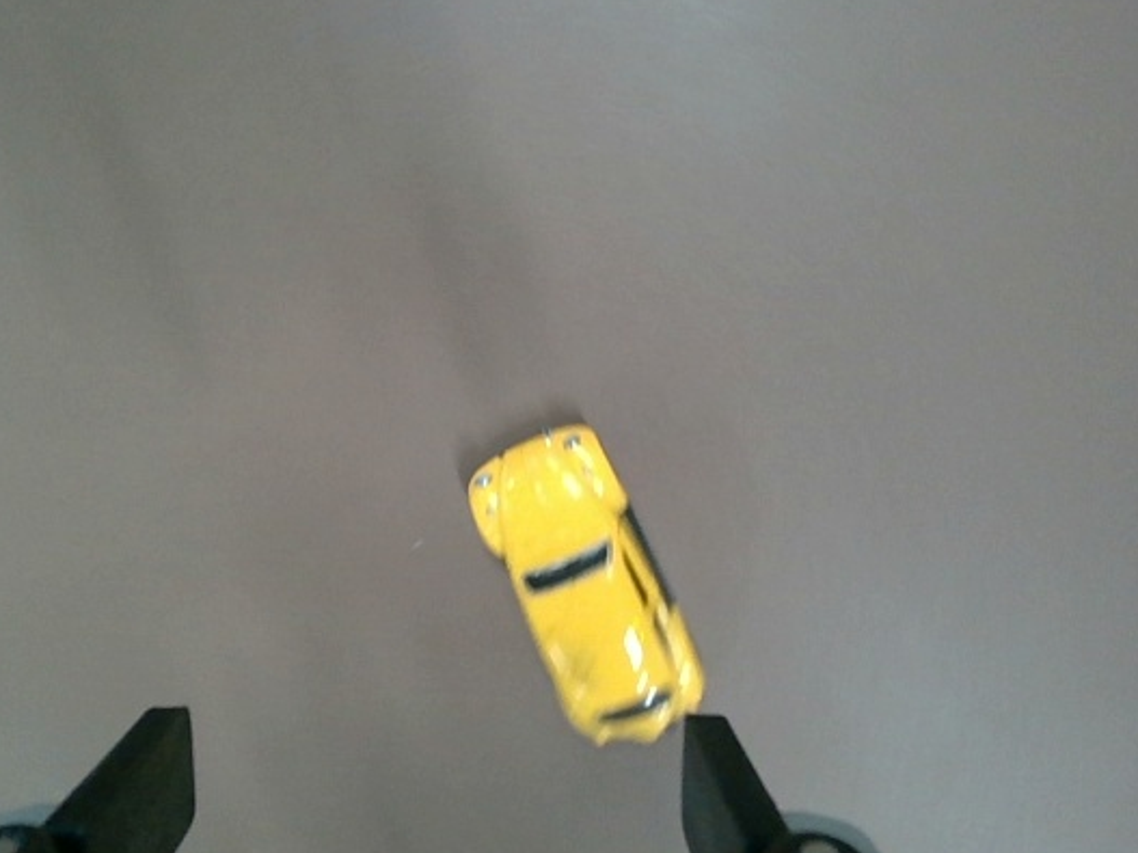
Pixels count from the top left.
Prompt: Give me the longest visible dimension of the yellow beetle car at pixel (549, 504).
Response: At full length, the yellow beetle car at pixel (549, 504) measures close to 102 mm.

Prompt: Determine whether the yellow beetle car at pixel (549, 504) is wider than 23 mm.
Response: Yes.

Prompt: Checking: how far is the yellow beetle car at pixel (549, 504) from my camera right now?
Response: The yellow beetle car at pixel (549, 504) has a depth from the camera of 256 mm.

